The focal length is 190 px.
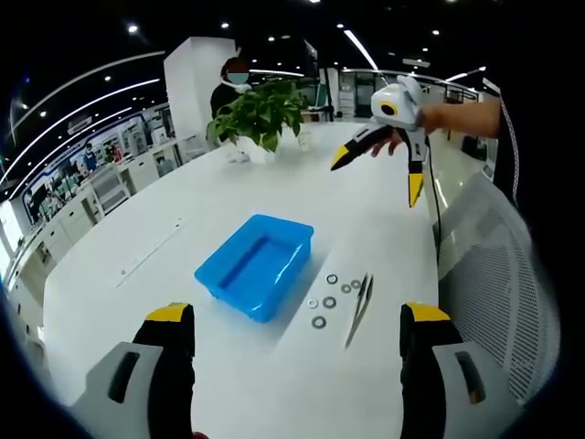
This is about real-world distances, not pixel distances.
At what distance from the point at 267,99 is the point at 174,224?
0.528m

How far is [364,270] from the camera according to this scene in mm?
291

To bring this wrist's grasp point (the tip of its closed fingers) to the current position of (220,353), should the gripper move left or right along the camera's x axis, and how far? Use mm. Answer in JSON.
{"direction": "left", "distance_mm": 102}

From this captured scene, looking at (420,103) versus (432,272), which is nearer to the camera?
(420,103)

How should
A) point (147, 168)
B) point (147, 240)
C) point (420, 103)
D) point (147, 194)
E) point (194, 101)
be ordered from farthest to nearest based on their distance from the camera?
point (194, 101) → point (147, 168) → point (147, 194) → point (147, 240) → point (420, 103)

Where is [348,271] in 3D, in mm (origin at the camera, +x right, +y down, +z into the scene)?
(84, 80, 294)

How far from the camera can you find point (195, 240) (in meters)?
0.393

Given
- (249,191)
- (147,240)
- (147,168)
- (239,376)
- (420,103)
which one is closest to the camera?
(239,376)

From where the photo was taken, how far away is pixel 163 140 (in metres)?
2.596

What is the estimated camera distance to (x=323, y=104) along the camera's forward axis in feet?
5.243

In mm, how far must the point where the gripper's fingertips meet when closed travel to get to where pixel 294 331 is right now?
136

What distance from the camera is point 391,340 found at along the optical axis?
18.9cm

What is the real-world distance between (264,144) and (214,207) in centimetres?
29.4

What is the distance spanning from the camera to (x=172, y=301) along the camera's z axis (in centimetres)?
26.1

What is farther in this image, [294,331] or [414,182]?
[414,182]

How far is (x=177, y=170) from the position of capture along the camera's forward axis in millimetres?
904

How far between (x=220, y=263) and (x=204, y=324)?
3.90 inches

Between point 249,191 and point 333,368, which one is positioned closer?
point 333,368

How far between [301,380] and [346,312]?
4.35 inches

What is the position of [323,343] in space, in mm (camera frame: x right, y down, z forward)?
(33, 152, 204)

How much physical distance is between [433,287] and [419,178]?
0.172 m

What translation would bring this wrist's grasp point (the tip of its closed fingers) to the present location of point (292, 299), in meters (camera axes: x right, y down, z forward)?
(-0.008, 0.055, 0.148)

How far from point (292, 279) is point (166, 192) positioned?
0.684 metres

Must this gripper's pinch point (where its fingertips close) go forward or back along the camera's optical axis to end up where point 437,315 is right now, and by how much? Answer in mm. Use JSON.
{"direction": "back", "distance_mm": 42}

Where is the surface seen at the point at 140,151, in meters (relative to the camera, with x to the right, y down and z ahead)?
(-2.568, -1.143, 2.256)

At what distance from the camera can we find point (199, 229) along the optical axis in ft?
1.396

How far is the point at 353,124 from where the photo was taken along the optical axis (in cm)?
147.3
